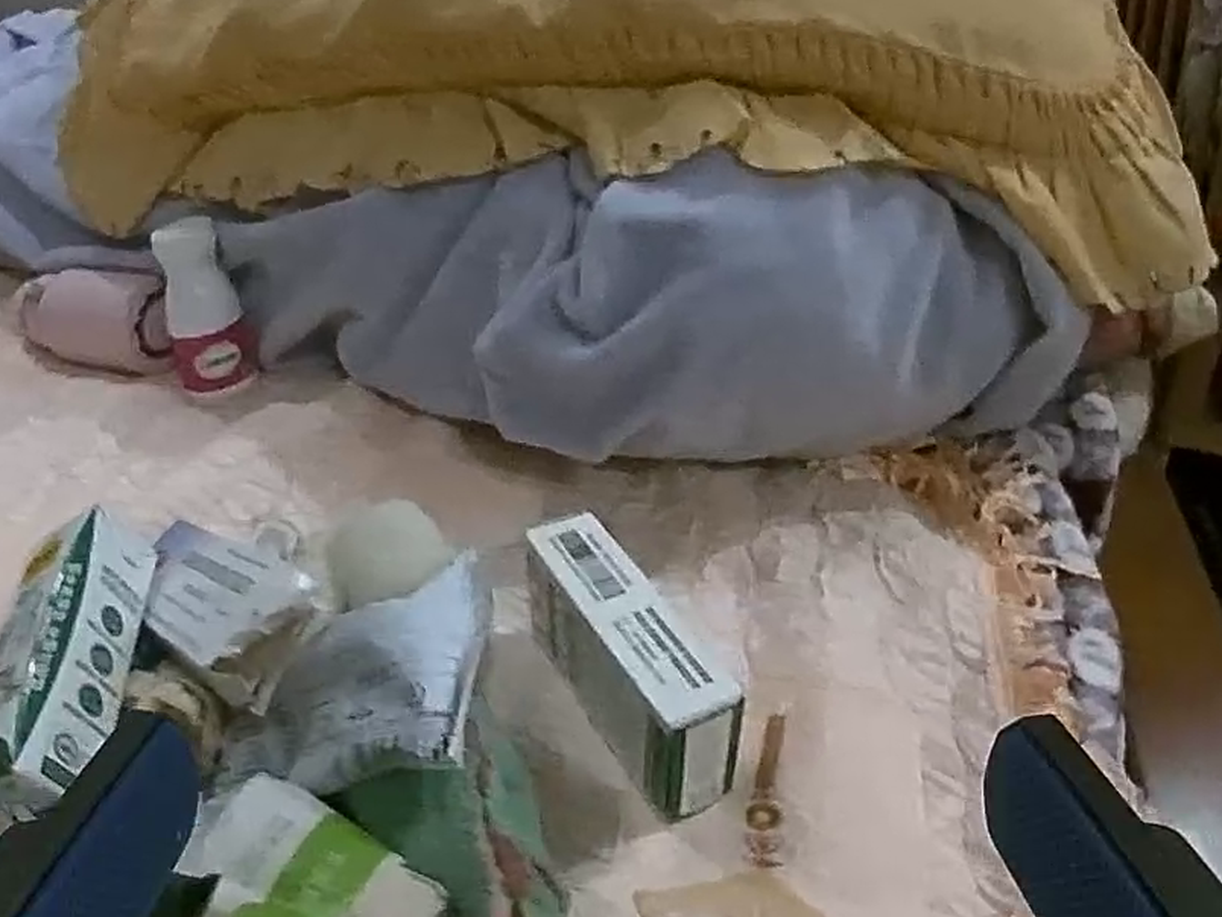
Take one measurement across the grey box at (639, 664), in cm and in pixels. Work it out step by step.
Real size ≈ 11.4 cm
Opposite edges: (539, 526), (730, 790)
Apparent size = √((730 - 539)² + (790 - 526)²) = 326 px
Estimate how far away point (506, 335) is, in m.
0.394
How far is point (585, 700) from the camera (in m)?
0.322
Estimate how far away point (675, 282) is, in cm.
36.0
